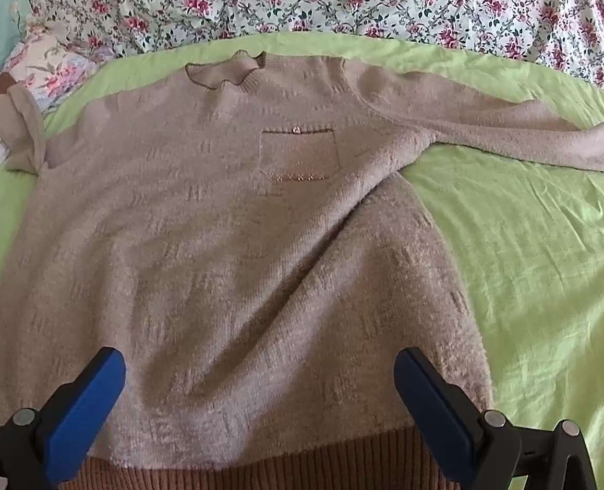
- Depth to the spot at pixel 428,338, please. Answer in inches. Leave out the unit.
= 6.6
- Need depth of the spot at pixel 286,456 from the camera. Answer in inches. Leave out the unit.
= 6.1
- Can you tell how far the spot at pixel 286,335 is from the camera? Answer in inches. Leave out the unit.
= 7.3
